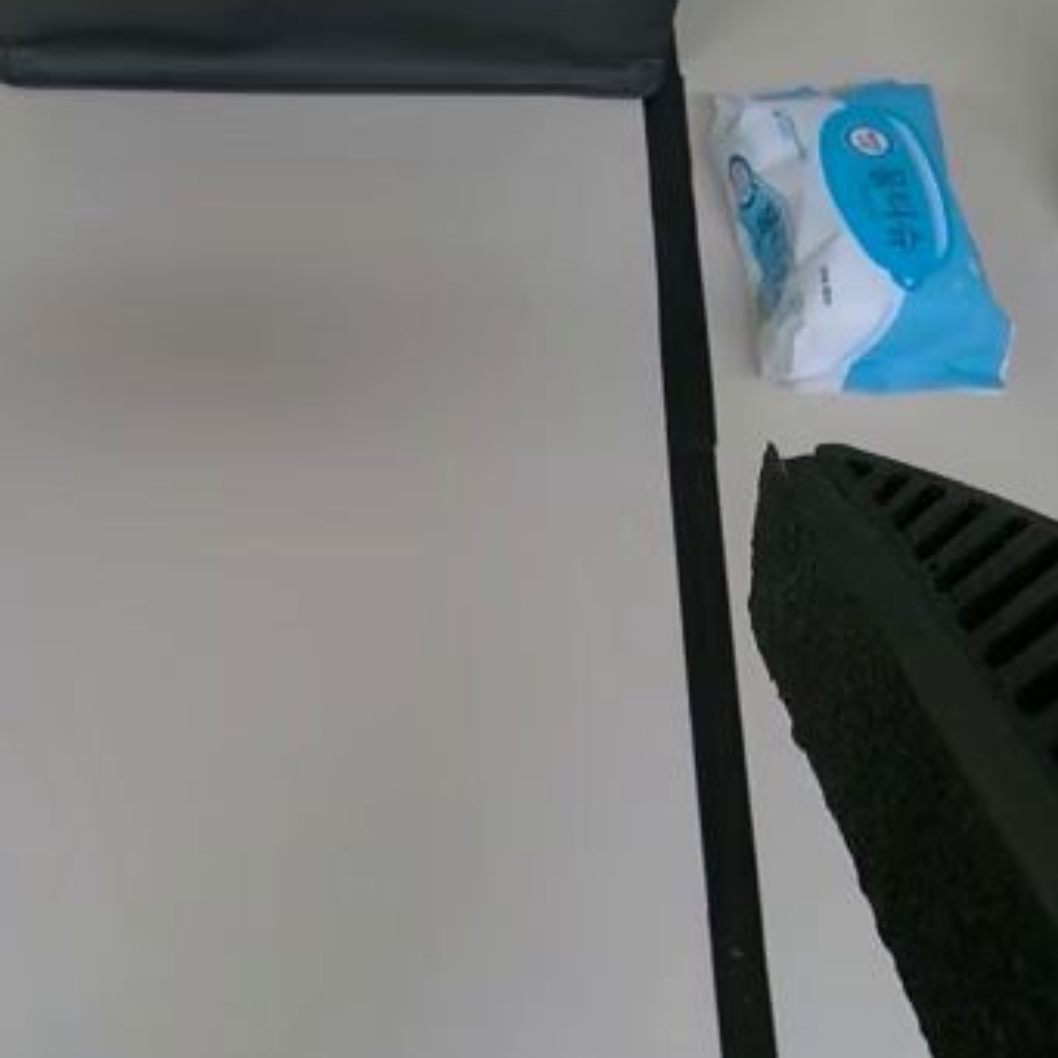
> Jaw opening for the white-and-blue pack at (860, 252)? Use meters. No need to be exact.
0.08 meters
